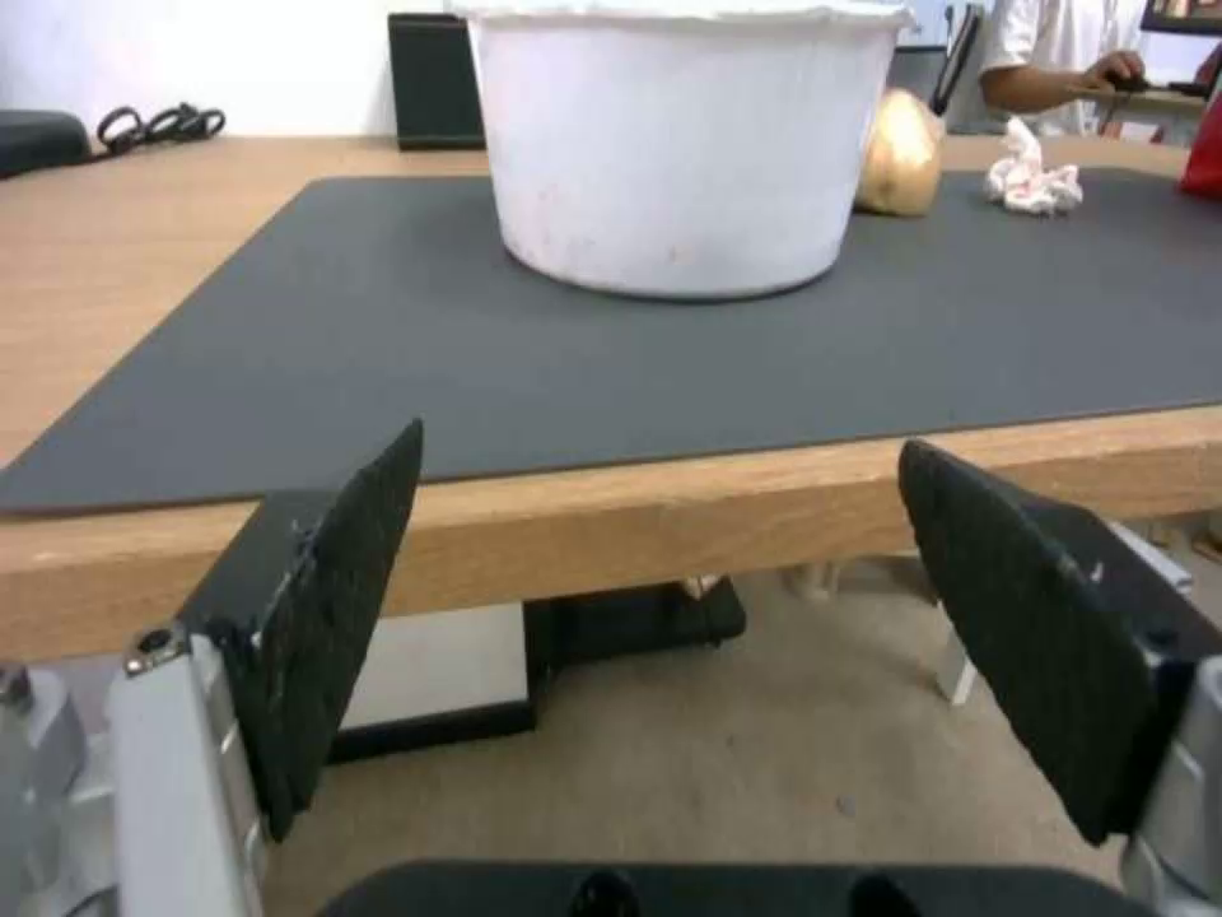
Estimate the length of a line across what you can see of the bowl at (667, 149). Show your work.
Physical span ≈ 18.1 cm
Edges: (488, 149), (863, 149)
Apparent span = 863 − 488 = 375 px
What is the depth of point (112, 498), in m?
0.164
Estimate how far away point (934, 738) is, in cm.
112.9
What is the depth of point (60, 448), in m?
0.182
